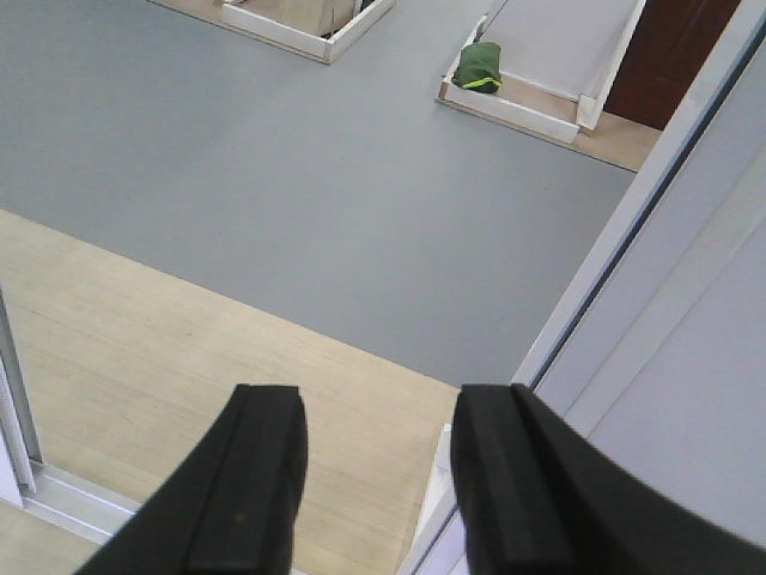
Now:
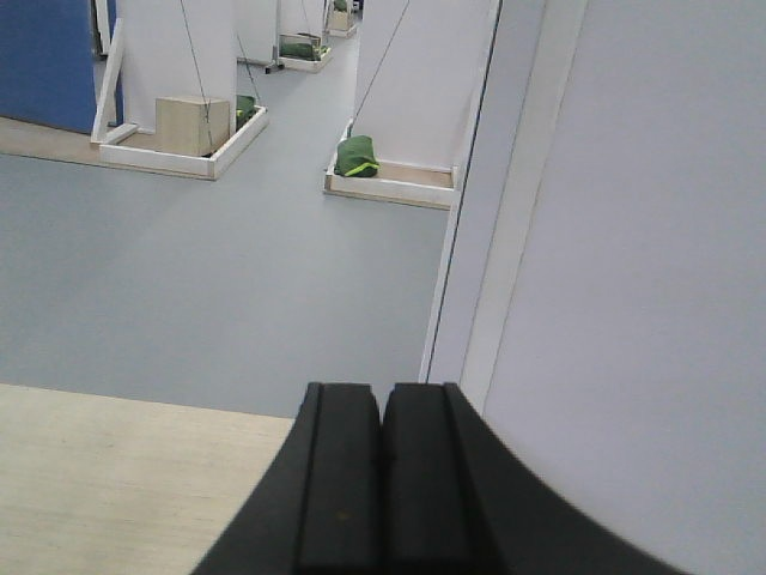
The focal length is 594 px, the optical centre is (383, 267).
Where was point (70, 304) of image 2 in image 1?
[172, 178]
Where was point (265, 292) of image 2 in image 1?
[355, 204]
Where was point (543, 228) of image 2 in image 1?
[679, 342]
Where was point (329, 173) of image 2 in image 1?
[446, 80]
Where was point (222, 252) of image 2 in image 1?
[322, 149]
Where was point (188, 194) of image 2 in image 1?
[300, 76]
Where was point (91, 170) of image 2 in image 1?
[211, 30]
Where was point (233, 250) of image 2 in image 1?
[333, 150]
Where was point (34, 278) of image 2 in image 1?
[143, 142]
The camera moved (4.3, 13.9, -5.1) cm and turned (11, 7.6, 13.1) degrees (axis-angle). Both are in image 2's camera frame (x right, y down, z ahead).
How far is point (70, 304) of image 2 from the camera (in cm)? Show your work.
Same point in image 1: (172, 178)
Lens distortion: small
Corrected for the turn = (172, 178) rotated by (-11, -7.6, -13.1) degrees = (77, 352)
Shift in y = 352 − 304 = 48 px
Pixels from centre = 352 − 267 = 85 px
Depth = (focal length × move down − pixels from centre × move ahead) ÷ shift = (594 × 13.9 − 85 × (-5.1)) ÷ 48 = (8256.6 − (-433.5)) ÷ 48 = 8690.1 ÷ 48 = 181.0 cm
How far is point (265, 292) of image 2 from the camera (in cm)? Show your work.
Same point in image 1: (355, 204)
Lens distortion: small
Corrected for the turn = (355, 204) rotated by (-11, -7.6, -13.1) degrees = (275, 335)
Shift in y = 335 − 292 = 43 px
Pixels from centre = 335 − 267 = 68 px
Depth = (focal length × move down − pixels from centre × move ahead) ÷ shift = (594 × 13.9 − 68 × (-5.1)) ÷ 43 = (8256.6 − (-346.8)) ÷ 43 = 8603.4 ÷ 43 = 200.1 cm
